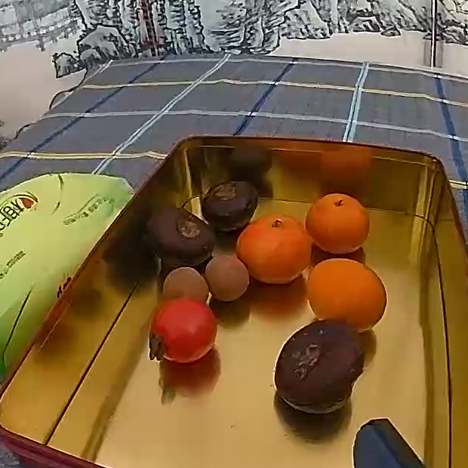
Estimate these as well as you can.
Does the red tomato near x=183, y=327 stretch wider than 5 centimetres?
no
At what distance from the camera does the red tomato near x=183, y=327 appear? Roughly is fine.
Its depth is about 21 centimetres.
